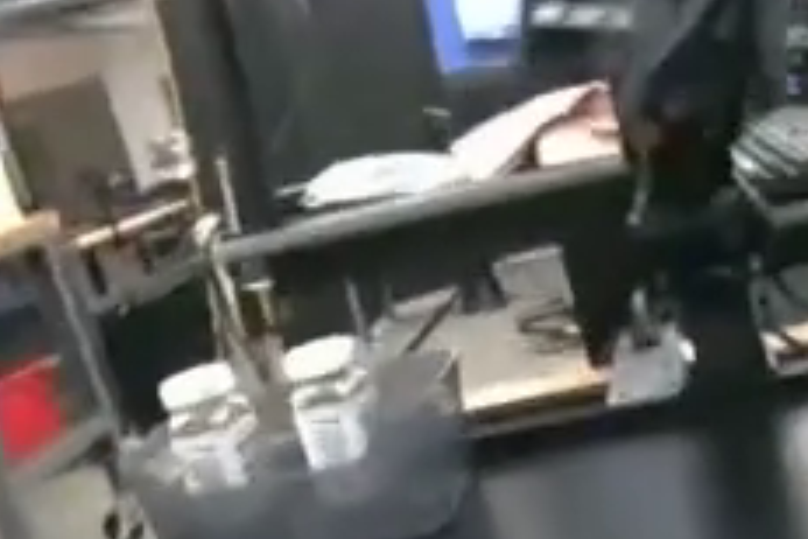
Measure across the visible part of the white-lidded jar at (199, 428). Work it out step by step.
Physical size ≈ 5.2 cm
Edges: (170, 435), (253, 417)
Apparent size = √((253 - 170)² + (435 - 417)²) = 85 px
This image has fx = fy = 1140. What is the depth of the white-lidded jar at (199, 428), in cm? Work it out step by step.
Depth = focal length × physical size / apparent size = 1140 × 5.2 / 85 = 69.7 cm
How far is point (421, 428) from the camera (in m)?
0.660
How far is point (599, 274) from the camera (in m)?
1.122
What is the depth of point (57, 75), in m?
5.044
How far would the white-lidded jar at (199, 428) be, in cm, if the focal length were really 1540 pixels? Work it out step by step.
Depth = focal length × physical size / apparent size = 1540 × 5.2 / 85 = 94.2 cm
